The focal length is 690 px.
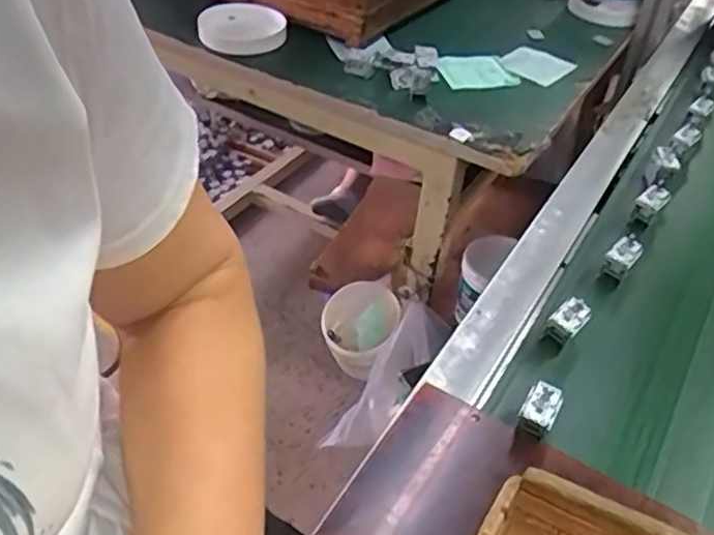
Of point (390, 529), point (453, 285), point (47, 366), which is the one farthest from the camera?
point (453, 285)

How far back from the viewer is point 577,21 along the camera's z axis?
1.03 m

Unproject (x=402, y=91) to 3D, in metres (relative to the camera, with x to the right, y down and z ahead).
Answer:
(0.055, -0.217, 0.855)

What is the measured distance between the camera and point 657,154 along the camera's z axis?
774 mm

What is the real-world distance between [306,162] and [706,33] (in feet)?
3.27

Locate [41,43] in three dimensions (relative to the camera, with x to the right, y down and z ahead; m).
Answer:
(-0.092, -0.065, 0.200)

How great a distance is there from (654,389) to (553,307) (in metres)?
0.11

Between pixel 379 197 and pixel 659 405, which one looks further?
pixel 379 197

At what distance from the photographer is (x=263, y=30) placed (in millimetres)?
949

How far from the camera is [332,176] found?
6.576 feet

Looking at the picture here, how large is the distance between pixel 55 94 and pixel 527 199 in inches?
47.08

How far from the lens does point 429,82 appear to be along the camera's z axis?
84.8 cm

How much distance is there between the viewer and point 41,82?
20.1 centimetres

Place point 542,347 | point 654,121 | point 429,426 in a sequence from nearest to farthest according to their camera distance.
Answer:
point 429,426
point 542,347
point 654,121

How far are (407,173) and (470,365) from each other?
17.59 inches

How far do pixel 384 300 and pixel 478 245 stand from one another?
171 mm

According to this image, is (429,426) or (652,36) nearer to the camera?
(429,426)

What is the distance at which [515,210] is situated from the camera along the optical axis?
4.343ft

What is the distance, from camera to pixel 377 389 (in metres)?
1.01

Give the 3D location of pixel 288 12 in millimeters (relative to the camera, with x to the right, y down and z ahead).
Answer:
(-93, -343, 931)

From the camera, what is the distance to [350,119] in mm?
842

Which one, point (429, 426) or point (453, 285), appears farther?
point (453, 285)

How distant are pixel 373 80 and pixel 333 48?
83 millimetres
